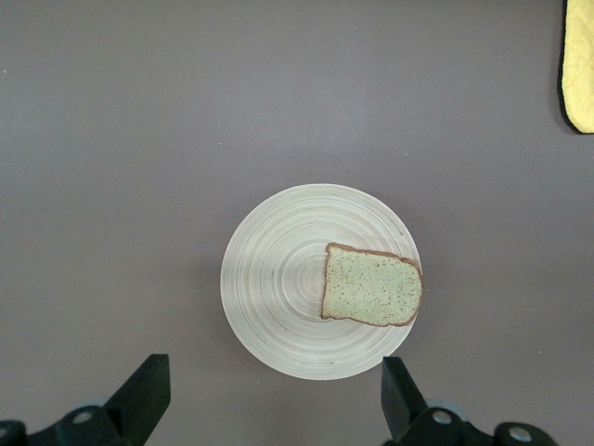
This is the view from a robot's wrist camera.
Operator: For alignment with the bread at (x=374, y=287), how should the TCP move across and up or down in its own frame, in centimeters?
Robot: 11.7 cm to the right / 5.6 cm down
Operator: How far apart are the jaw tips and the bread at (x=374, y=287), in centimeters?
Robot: 37.4 cm
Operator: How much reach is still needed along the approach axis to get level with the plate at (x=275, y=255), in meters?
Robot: 0.383 m
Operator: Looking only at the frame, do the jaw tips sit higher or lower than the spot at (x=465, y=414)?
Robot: higher
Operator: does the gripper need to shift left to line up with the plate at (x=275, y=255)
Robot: yes
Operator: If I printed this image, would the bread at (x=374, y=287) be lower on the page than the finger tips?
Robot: no
